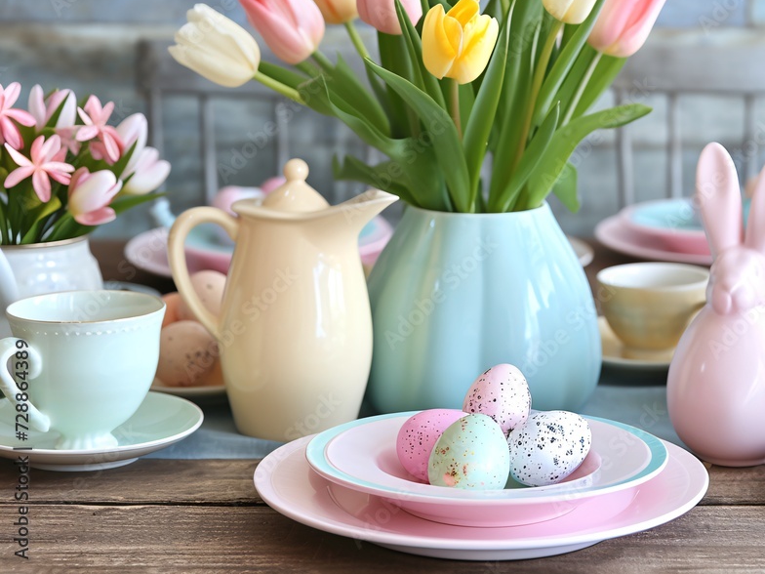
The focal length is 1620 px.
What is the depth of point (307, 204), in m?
1.100
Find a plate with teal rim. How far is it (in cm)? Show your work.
Location: (484, 509)
Edge pixels: (311, 468), (657, 473)
Size in pixels = √((657 − 311)² + (473 − 468)²) = 346 px
Physical size ≈ 19.9 cm
Depth = focal length × physical size / size in pixels = 1620 × 19.9 / 346 = 93.2 cm
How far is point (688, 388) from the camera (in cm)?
103.9
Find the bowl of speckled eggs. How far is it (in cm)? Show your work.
Location: (490, 458)
Edge pixels: (305, 455), (665, 461)
Size in pixels = √((665 − 305)² + (461 − 455)²) = 360 px
Physical size ≈ 21.0 cm
Depth = focal length × physical size / size in pixels = 1620 × 21.0 / 360 = 94.5 cm
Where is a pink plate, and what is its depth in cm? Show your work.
Location: (472, 542)
Edge pixels: (258, 491), (687, 511)
Size in pixels = √((687 − 258)² + (511 − 491)²) = 429 px
Physical size ≈ 24.5 cm
Depth = focal length × physical size / size in pixels = 1620 × 24.5 / 429 = 92.5 cm
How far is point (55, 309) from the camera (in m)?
1.050
